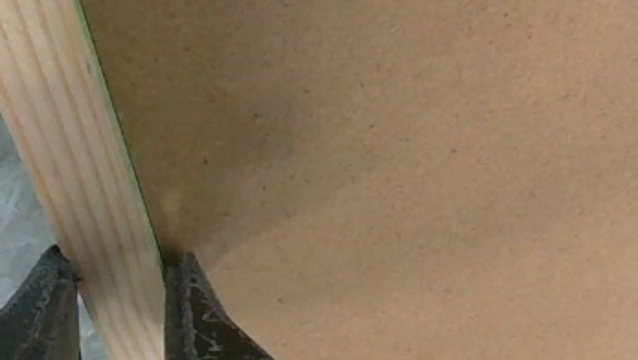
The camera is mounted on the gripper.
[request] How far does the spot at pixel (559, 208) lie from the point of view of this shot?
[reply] Approximately 171 millimeters
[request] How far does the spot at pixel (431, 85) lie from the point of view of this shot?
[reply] Approximately 141 millimeters
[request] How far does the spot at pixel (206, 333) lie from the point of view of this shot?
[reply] Approximately 101 millimeters
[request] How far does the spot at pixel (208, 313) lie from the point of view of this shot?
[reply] Approximately 109 millimeters
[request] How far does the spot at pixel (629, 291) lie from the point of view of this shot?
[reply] Approximately 197 millimeters
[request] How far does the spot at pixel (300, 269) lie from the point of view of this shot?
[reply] Approximately 162 millimeters
